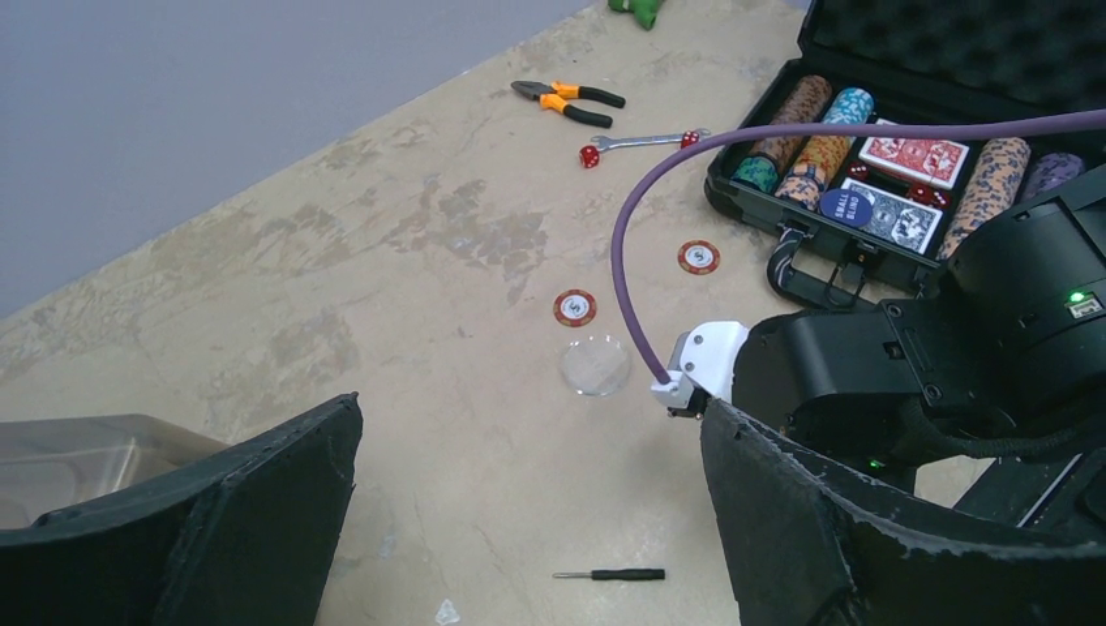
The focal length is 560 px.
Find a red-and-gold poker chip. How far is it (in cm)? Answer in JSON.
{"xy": [574, 305], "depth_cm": 52.5}
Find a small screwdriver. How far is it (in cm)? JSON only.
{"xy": [600, 574], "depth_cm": 40.2}
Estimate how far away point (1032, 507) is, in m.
0.407
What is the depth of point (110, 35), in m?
0.481
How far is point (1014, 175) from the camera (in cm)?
51.3
